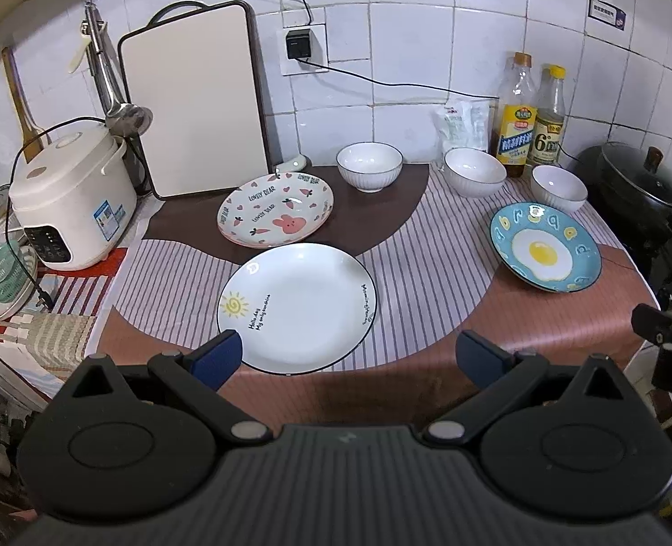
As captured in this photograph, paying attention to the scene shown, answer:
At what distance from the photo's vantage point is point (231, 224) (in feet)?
1.798

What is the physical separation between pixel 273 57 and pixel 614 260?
0.705 metres

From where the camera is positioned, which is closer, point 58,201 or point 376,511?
point 376,511

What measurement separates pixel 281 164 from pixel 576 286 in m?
0.564

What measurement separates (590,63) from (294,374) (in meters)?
0.802

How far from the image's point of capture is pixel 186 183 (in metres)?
0.629

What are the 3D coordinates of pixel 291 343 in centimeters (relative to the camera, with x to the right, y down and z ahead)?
(-5.4, 8.6, 40.4)

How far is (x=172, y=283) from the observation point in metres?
0.492

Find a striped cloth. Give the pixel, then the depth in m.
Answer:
(432, 273), 0.465 m

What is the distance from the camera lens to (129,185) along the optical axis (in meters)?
0.591

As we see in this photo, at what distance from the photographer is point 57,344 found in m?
0.420

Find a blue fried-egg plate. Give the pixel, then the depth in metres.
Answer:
[544,246], 0.471 metres

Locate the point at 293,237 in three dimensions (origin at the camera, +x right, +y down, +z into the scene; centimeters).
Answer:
(-6.7, -5.5, 52.4)

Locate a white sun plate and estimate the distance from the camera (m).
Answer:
(296, 307), 0.439 m

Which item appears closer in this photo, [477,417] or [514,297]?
[477,417]

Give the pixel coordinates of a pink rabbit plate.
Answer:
(276, 209)

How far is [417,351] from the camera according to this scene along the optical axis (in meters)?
0.390

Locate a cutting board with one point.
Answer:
(197, 97)

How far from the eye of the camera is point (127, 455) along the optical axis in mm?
49

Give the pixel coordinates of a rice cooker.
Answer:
(68, 201)

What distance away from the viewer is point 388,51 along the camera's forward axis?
0.501 m

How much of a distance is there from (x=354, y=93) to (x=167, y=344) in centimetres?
52.4
